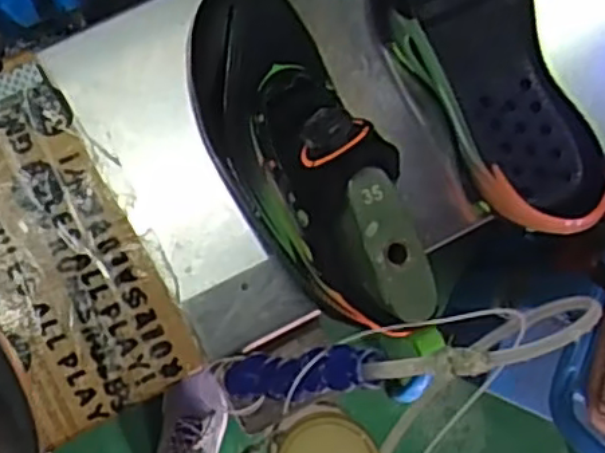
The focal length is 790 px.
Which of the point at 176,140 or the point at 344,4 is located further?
the point at 176,140

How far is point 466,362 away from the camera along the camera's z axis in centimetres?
37.4

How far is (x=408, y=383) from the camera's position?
127.0 centimetres

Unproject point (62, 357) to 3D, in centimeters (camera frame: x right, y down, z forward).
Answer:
(-15.5, 8.5, 50.2)

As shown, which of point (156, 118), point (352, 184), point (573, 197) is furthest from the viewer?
point (156, 118)

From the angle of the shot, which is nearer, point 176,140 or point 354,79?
point 354,79

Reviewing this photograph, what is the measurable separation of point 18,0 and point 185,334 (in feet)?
0.859

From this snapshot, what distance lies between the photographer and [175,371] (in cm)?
51.5

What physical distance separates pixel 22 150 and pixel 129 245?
0.308ft

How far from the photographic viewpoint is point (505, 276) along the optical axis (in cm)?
117.7

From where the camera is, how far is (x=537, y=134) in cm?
54.8

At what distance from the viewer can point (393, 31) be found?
547 mm

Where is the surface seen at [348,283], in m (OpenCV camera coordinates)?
(0.026, 0.033, 0.457)

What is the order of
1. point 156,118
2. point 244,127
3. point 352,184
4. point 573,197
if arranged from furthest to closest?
point 156,118 → point 573,197 → point 244,127 → point 352,184

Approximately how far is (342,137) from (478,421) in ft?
3.336

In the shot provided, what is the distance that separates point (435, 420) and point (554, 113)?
838 mm

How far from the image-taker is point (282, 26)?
1.651 feet

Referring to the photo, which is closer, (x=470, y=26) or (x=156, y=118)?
(x=470, y=26)

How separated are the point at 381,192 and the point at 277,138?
8.2cm

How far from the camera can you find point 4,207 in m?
0.504

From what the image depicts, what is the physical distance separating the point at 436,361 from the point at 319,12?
0.913 feet

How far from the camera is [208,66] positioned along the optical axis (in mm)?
498

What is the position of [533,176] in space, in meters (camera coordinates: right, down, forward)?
(0.155, -0.034, 0.549)
